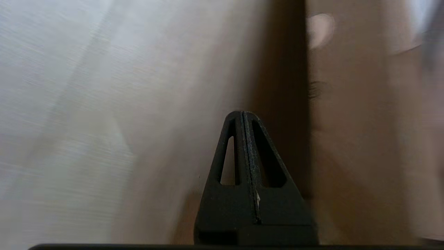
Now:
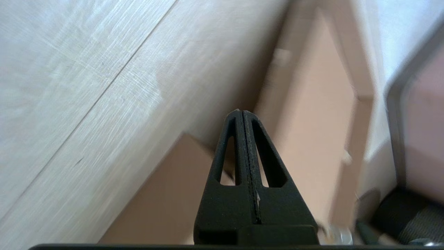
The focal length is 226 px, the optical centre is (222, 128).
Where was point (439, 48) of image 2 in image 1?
out of view
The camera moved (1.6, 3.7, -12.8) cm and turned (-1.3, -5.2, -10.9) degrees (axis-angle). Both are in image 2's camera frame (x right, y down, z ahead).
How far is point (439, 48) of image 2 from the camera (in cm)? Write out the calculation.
Match in image 1: out of view, so can't triangulate
Estimated depth ≈ 50.3 cm
